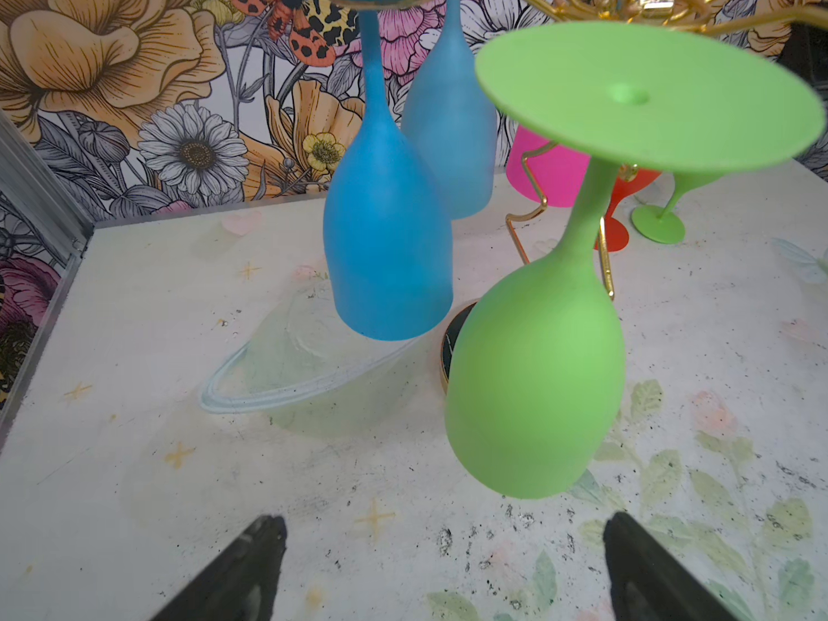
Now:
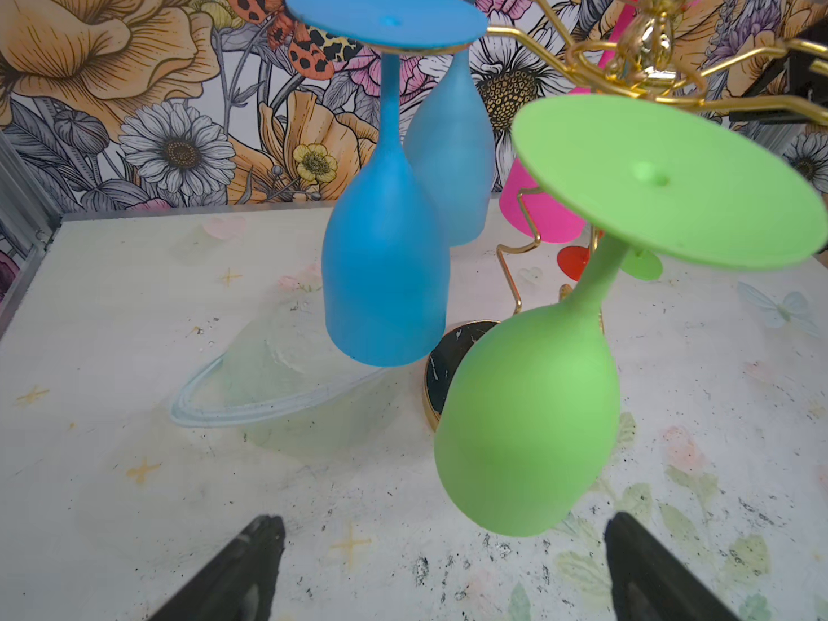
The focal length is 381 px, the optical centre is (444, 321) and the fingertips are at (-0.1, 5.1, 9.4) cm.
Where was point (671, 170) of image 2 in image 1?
[651, 88]
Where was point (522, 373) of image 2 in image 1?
[516, 327]
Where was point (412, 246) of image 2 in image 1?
[410, 219]
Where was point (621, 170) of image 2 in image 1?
[595, 93]
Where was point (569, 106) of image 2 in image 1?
[538, 36]
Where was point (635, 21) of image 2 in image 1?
out of view
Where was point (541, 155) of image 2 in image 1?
[507, 88]
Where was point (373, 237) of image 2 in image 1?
[369, 211]
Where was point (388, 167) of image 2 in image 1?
[378, 137]
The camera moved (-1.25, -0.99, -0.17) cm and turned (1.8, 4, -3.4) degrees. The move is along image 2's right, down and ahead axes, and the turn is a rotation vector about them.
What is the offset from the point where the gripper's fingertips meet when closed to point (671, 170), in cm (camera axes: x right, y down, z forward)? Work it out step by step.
Same point in image 1: (651, 88)
Lens distortion: small, but non-square pixels can throw off triangulation
Estimated depth ≈ 9.8 cm
Right of the camera ≈ 5.8 cm
Down from the camera ≈ -3.6 cm
Offset = (right, down, depth) − fingertips = (5.8, -3.6, 9.8) − (-0.1, 5.1, 9.4) = (5.9, -8.7, 0.4) cm
Is that point where the fingertips would close? no
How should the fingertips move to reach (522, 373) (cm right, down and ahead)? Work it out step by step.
Same point in image 1: (516, 327)
Lens distortion: small
Without the rotation = (516, 327) rotated by (-1.8, -4, 3.4) degrees = (488, 342)
Shift in x = 488 − 522 = -34 px
Pixels from centre = 488 − 444 = 44 px
Depth = (focal length × move right − pixels from centre × move ahead) / shift = (381 × (-1.25) − 44 × (-0.17)) / (-34) = (-476.25 − (-7.48)) / (-34) = -468.77 / (-34) = 13.8 cm
Right of the camera ≈ 2.8 cm
Down from the camera ≈ 1.7 cm
Offset = (right, down, depth) − fingertips = (2.8, 1.7, 13.8) − (-0.1, 5.1, 9.4) = (2.9, -3.4, 4.4) cm
Is that point where the fingertips would close? no
